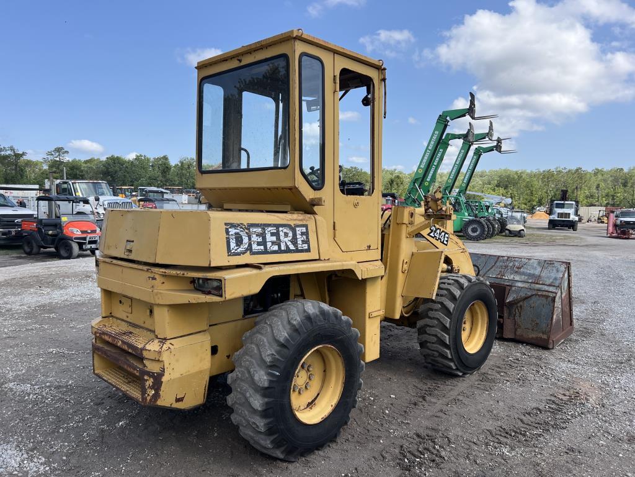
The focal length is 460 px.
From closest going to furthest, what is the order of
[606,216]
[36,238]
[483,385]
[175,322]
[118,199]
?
1. [175,322]
2. [483,385]
3. [36,238]
4. [118,199]
5. [606,216]

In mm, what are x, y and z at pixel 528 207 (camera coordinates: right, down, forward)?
(30606, -4553, 66188)

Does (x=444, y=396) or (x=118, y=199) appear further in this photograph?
(x=118, y=199)

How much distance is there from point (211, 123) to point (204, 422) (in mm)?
2505

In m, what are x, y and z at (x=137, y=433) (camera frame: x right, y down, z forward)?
(-1.40, 1.52, 3.55)

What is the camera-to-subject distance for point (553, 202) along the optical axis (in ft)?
112

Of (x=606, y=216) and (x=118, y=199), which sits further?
(x=606, y=216)

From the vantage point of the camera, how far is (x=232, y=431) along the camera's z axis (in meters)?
3.56

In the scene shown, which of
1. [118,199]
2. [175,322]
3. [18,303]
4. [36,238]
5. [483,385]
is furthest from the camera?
[118,199]

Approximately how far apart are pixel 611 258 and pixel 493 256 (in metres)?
11.4

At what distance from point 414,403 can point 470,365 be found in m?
0.92

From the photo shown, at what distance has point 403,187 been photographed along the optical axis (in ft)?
155

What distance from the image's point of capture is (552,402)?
420 centimetres

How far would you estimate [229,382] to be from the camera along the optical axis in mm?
2916

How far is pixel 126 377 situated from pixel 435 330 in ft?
9.19

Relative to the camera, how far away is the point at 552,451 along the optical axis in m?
3.37

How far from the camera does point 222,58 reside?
3.76m

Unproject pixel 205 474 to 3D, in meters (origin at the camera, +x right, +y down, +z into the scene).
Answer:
(-0.74, 1.56, 3.01)

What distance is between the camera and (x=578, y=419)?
3871mm

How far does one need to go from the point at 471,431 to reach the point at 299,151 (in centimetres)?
259

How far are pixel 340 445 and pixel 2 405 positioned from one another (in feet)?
10.1

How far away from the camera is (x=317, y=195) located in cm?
346

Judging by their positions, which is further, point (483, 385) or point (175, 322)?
point (483, 385)
